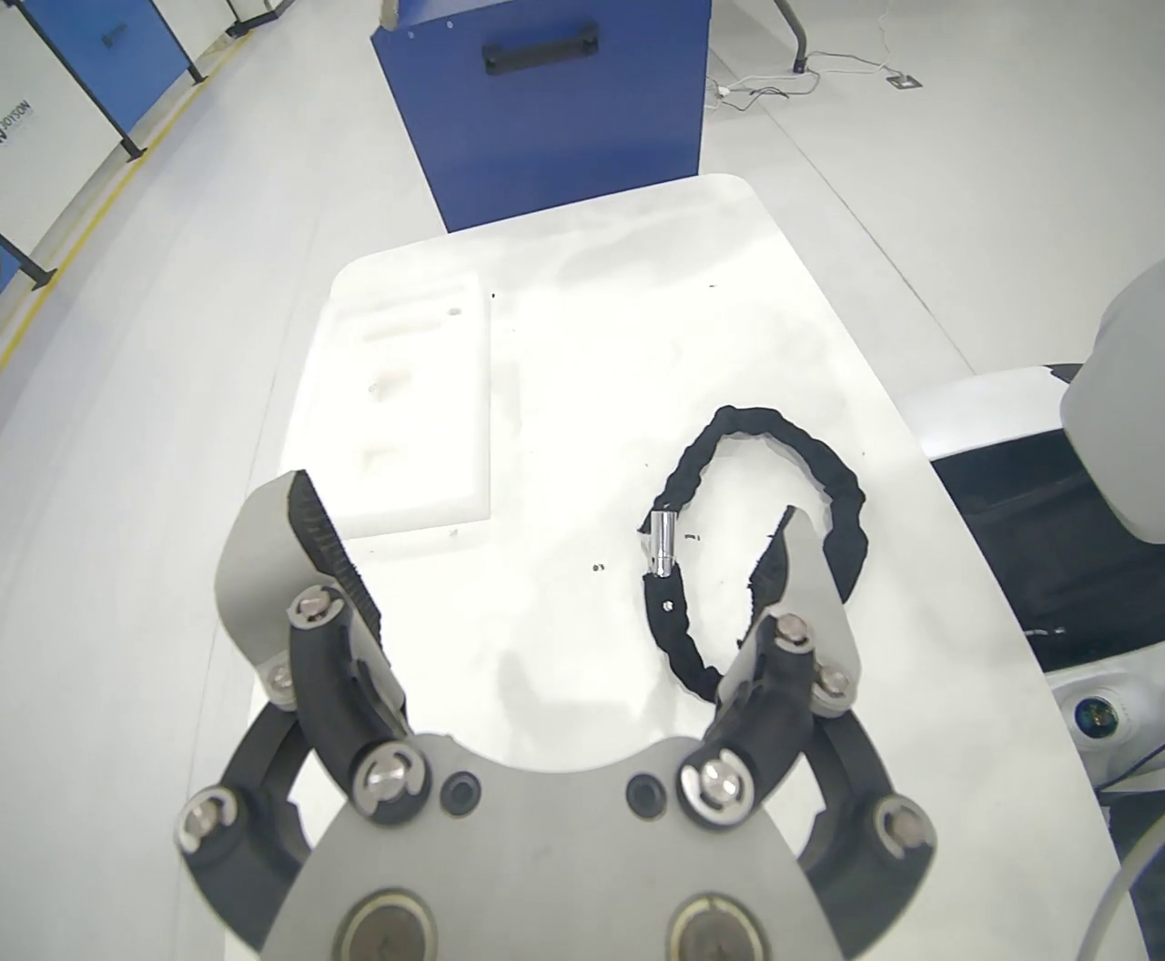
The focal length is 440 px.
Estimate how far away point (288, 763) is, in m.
0.078
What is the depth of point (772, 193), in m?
1.509
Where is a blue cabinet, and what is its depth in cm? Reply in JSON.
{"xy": [565, 117], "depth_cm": 56.1}
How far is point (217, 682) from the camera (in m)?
1.027
